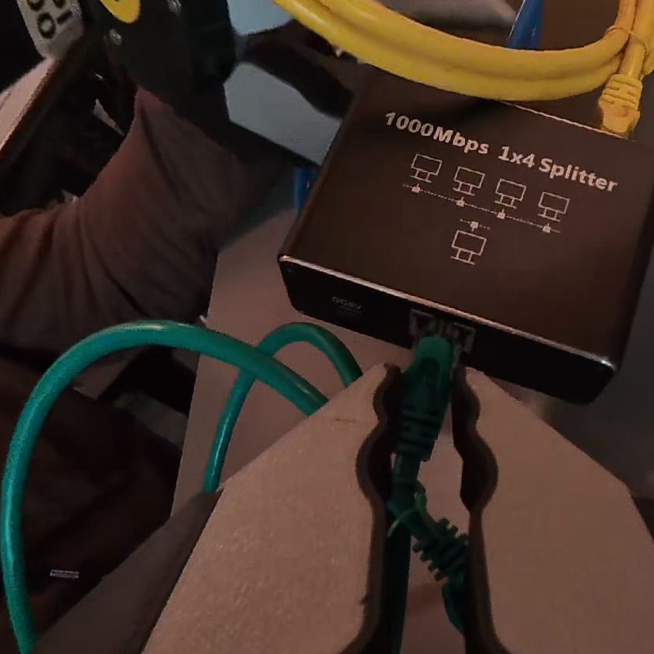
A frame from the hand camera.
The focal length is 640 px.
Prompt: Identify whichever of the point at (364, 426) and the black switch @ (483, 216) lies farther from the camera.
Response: The black switch @ (483, 216)

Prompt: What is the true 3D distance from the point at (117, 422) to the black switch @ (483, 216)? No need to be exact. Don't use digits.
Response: Four hundred five millimetres

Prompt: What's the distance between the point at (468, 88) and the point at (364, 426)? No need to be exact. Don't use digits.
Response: Ninety-one millimetres

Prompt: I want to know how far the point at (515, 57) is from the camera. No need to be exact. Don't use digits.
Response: One hundred fifty-five millimetres

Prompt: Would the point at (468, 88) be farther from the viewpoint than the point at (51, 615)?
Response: No

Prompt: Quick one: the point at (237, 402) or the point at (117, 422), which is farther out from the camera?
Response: The point at (117, 422)

